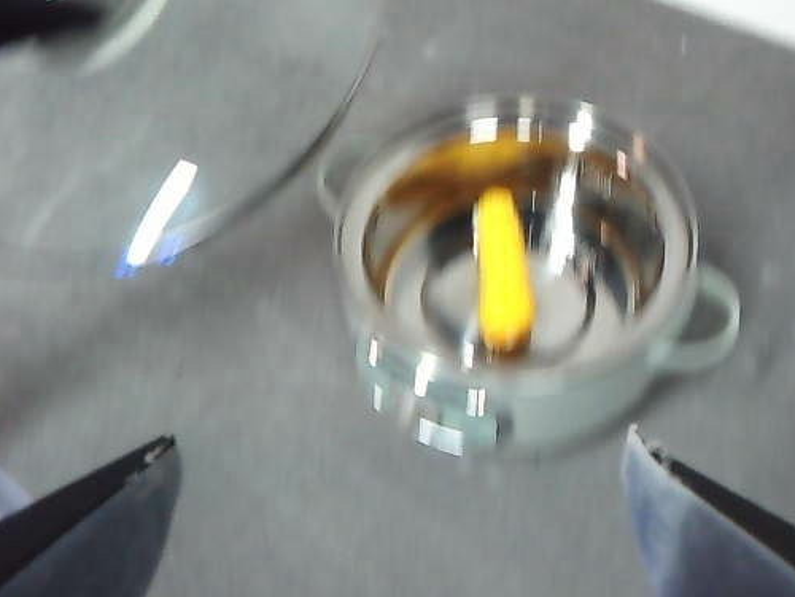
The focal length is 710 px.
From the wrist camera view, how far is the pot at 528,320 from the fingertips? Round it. 40 centimetres
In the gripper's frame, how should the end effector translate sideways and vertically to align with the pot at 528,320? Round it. 8 centimetres to the right, 12 centimetres down
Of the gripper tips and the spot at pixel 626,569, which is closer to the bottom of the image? the spot at pixel 626,569
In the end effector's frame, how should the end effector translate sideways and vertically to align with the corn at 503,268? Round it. 7 centimetres to the right, 9 centimetres down
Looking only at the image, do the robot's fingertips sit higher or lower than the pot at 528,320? lower
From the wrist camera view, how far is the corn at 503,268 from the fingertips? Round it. 41 centimetres
